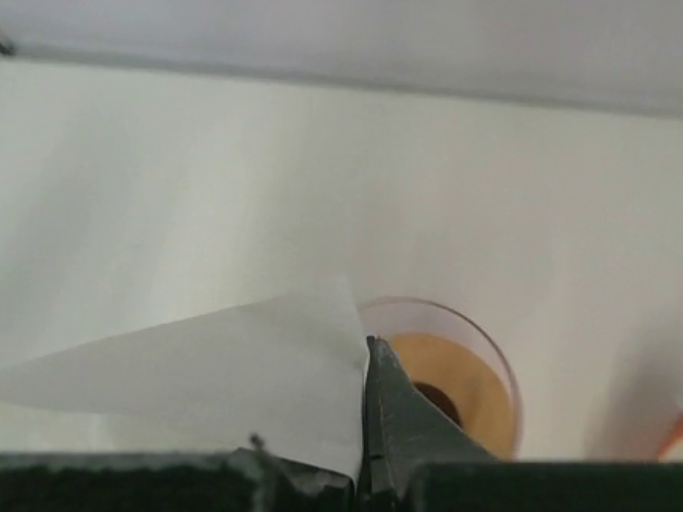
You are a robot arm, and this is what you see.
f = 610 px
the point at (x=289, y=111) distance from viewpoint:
0.647 m.
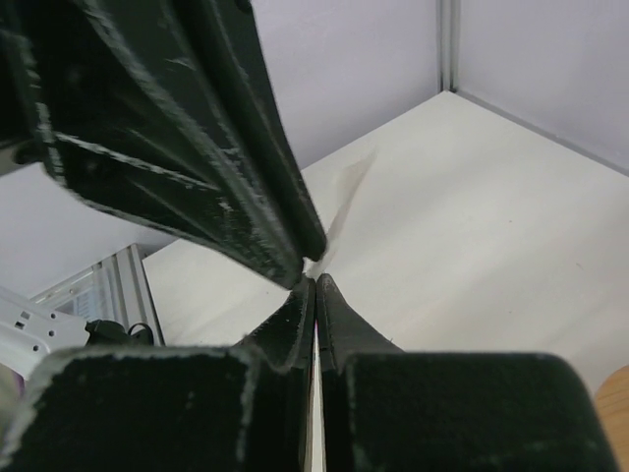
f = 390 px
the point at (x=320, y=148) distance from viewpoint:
0.798 m.
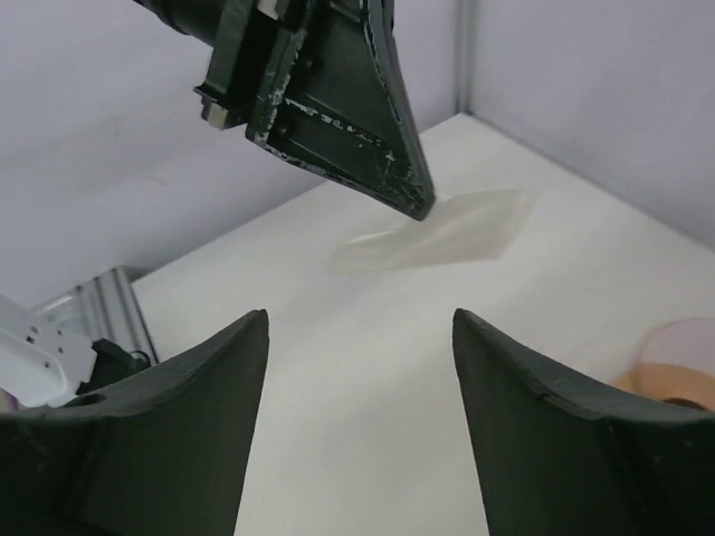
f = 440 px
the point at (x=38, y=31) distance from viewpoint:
0.505 m.
